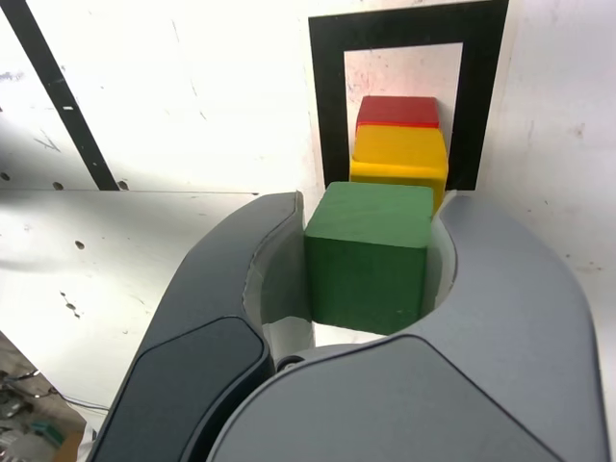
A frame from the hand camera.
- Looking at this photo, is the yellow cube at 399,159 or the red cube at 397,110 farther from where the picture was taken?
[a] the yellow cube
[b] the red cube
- [b]
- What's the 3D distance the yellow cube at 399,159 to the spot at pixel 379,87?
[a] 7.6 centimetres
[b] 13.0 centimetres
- [a]
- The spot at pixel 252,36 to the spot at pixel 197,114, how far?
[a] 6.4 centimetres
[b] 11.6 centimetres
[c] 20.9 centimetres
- [a]
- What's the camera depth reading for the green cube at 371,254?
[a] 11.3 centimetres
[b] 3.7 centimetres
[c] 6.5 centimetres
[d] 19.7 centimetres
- [a]
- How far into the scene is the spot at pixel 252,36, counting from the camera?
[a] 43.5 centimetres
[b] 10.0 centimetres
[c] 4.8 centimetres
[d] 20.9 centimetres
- [d]
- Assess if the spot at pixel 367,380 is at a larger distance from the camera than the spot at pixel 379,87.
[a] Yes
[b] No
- [b]
